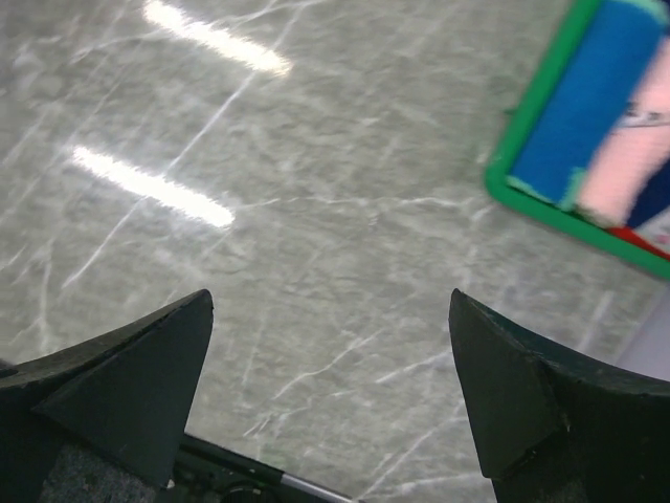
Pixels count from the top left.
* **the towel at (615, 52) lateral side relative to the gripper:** right
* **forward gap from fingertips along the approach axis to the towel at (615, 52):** 17.9 cm
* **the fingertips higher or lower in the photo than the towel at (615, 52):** lower
